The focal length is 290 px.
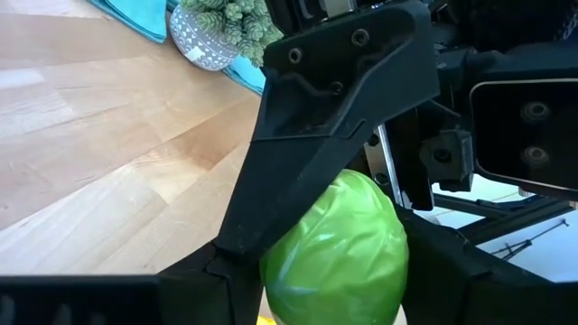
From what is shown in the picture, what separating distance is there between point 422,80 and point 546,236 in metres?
3.470

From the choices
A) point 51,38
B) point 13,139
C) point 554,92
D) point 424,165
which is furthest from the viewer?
point 51,38

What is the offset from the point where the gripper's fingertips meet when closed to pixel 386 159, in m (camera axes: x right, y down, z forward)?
(0.032, -0.022, 0.019)

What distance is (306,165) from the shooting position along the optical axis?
0.075m

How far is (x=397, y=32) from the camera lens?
0.087m

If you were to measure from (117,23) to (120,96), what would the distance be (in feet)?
0.352

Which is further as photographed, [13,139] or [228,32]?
[228,32]

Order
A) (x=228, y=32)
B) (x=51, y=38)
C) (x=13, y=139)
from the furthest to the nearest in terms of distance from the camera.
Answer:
(x=228, y=32), (x=51, y=38), (x=13, y=139)

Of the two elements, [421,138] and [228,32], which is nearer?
[421,138]

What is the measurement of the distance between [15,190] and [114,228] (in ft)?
0.191

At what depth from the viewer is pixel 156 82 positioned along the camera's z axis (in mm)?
316

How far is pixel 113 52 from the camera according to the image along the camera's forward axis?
28.7 centimetres

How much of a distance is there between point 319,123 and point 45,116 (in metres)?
0.217

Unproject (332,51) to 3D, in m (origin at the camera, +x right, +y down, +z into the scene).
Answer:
(0.014, -0.039, 0.100)

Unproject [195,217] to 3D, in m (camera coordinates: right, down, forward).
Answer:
(-0.088, 0.047, 0.265)

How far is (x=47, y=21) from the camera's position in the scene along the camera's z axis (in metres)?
0.245

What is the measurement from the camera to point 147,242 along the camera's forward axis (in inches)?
8.52

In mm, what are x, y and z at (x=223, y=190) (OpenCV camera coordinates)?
(-73, 27, 313)

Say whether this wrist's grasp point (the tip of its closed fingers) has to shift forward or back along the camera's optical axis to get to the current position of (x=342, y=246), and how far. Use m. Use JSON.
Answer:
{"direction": "back", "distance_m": 0.038}

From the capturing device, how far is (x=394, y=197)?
136 millimetres

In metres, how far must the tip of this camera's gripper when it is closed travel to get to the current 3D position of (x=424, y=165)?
0.055

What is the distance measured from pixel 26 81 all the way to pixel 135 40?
0.468 ft

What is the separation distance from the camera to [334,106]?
0.302 feet

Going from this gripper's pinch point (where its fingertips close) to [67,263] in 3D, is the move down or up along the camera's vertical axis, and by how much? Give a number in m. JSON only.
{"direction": "down", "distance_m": 0.039}

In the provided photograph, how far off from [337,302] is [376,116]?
0.052 metres

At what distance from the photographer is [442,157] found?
0.401 ft

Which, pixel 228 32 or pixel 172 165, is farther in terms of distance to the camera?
pixel 228 32
